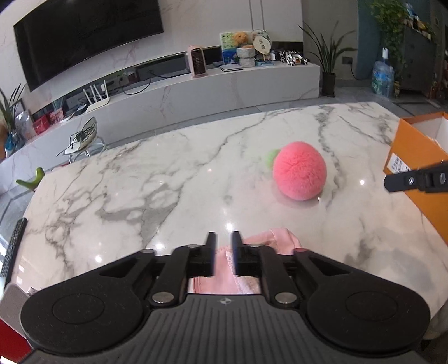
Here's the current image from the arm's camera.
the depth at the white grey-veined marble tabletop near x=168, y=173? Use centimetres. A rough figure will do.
39 centimetres.
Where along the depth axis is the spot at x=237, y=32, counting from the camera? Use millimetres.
1300 millimetres.
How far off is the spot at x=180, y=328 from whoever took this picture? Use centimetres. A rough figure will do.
5 centimetres.
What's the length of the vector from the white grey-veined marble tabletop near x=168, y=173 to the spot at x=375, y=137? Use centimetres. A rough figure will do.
49 centimetres.
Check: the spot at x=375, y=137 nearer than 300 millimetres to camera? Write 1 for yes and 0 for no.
0
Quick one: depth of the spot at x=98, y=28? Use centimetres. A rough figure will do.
95 centimetres.
